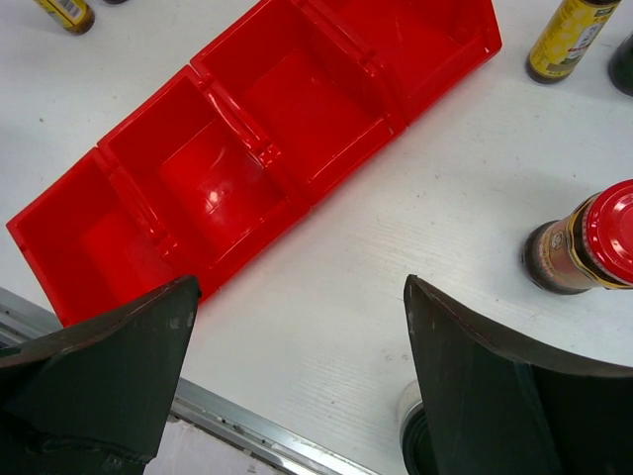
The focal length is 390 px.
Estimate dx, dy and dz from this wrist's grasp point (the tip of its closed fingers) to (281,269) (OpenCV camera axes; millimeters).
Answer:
(-30, 11, 252)

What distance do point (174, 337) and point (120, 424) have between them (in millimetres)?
37

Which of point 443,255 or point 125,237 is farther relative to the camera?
point 125,237

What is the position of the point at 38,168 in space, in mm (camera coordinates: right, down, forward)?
(-349, -93, 480)

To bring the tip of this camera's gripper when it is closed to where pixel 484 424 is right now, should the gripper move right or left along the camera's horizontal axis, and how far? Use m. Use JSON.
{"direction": "right", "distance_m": 0.042}

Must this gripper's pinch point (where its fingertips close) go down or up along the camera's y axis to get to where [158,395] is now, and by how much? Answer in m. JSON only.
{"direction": "down", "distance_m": 0.028}

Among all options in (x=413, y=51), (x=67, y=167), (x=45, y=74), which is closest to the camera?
(x=413, y=51)

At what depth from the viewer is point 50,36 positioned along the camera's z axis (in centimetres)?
51.3

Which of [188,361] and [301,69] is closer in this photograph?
[188,361]

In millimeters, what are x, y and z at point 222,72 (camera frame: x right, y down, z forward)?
(-98, -176, 398)

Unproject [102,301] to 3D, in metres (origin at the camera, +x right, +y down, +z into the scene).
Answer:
(-0.223, 0.060, 0.399)

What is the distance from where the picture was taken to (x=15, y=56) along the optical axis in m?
0.518

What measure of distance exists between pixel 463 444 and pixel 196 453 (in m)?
0.364

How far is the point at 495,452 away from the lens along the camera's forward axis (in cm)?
7.7

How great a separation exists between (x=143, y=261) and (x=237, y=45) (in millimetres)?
249

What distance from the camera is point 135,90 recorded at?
1.553 ft

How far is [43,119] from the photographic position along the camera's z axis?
1.614 ft

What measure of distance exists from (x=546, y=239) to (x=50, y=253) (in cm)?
45.6

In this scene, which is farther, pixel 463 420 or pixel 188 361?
pixel 188 361

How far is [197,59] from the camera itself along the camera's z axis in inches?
14.56

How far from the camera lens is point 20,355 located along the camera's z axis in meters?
0.073

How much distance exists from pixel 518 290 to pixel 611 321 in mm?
80

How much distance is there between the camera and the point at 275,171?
343 millimetres

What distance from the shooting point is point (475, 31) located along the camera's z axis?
1.212ft

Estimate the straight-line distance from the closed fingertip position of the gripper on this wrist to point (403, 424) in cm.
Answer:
18.9

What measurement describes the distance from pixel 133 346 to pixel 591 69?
469mm

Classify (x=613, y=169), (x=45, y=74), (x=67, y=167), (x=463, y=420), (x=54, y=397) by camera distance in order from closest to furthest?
(x=54, y=397) → (x=463, y=420) → (x=613, y=169) → (x=67, y=167) → (x=45, y=74)
